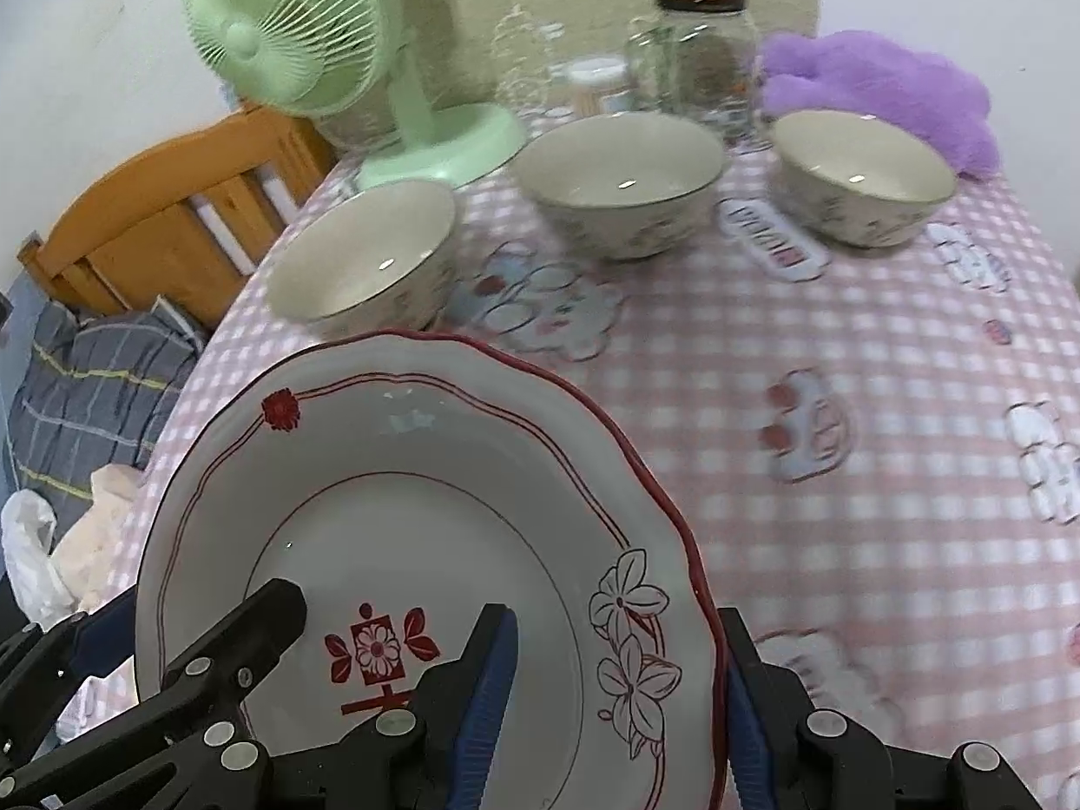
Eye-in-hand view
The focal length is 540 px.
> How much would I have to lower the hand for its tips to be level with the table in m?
0.094
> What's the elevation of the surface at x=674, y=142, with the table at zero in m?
0.058
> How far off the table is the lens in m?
0.225
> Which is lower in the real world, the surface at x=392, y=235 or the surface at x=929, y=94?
surface at x=392, y=235
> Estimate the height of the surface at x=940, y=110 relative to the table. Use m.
0.067
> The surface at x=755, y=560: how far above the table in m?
0.000
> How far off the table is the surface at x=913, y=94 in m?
0.075
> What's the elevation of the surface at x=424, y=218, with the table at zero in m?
0.055
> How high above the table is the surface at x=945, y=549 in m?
0.000
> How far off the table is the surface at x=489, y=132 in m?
0.020
